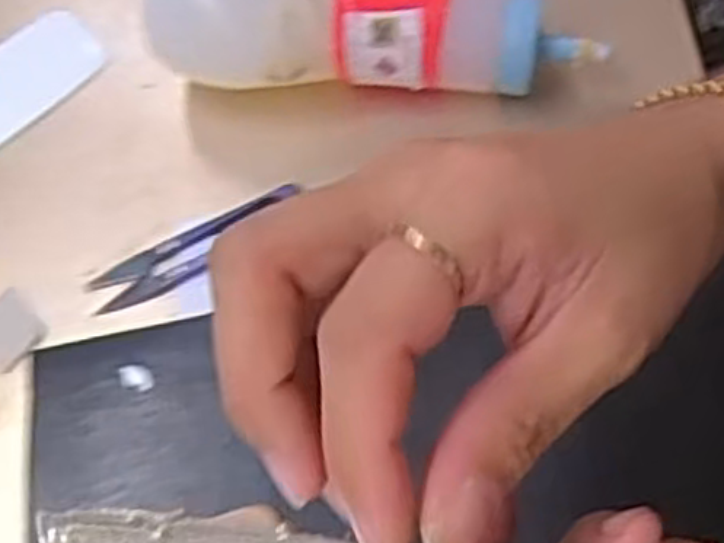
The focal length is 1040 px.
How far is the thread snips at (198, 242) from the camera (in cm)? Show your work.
Endpoints: (89, 291), (299, 190)
Actual span: about 10.3 cm
Apparent span = sqrt((299 - 89)^2 + (291 - 190)^2) = 233 px
Distance = focal length * actual span / apparent span = 1040 * 10.3 / 233 = 46.0 cm
